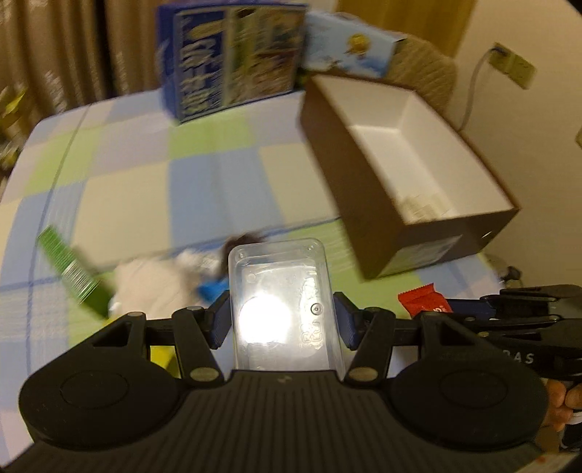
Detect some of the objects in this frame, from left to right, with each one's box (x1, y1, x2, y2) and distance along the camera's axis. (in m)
blue cardboard box: [157, 0, 307, 122], 0.393 m
dark brown object: [220, 233, 263, 279], 0.300 m
brown open box: [300, 74, 519, 278], 0.439 m
dark brown object: [300, 79, 519, 279], 0.284 m
blue cardboard box: [302, 11, 406, 78], 0.461 m

